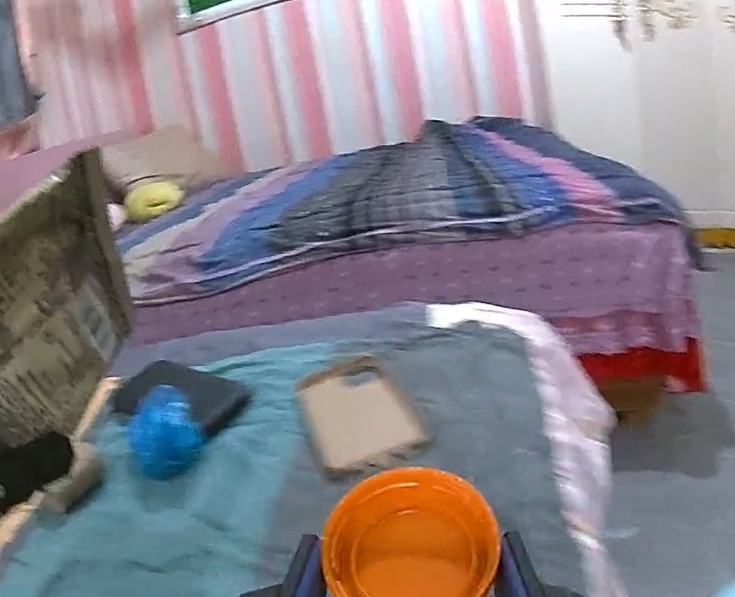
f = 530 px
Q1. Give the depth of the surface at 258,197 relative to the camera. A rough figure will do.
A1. about 1.6 m

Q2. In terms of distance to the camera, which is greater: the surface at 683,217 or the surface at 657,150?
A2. the surface at 657,150

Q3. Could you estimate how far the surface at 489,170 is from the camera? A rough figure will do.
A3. about 1.2 m

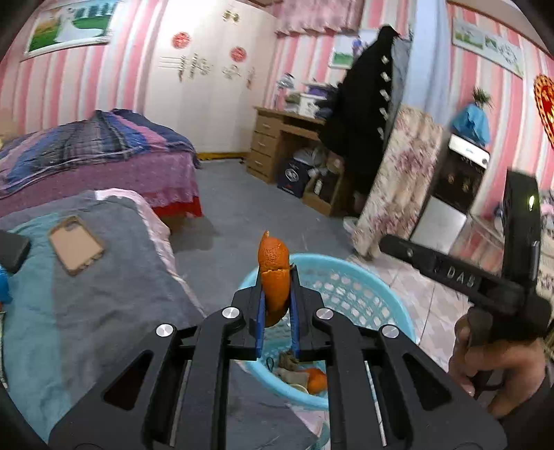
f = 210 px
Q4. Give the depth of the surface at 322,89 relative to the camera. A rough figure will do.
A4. about 1.8 m

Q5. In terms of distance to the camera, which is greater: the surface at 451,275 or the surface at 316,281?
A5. the surface at 316,281

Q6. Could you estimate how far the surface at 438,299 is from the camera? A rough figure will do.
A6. about 1.0 m

